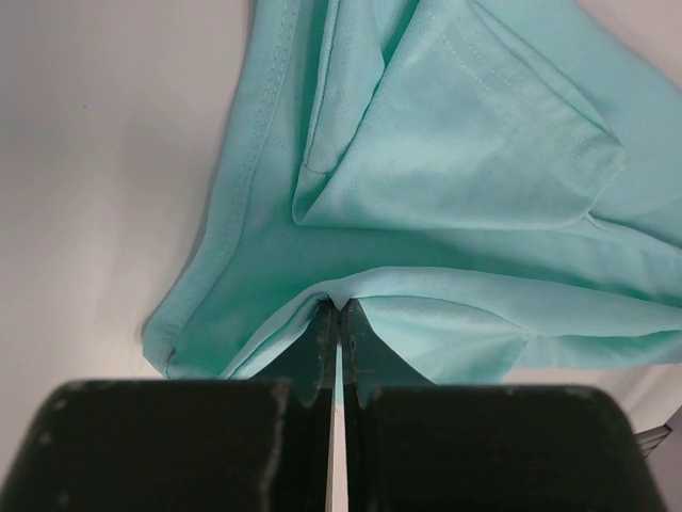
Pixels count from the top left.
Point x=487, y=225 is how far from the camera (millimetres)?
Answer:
226 mm
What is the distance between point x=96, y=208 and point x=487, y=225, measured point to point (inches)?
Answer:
7.3 in
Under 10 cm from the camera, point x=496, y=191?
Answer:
No
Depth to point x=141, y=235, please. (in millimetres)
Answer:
164 mm
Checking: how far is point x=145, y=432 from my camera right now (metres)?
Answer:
0.032 m
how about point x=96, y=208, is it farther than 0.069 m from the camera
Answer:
Yes
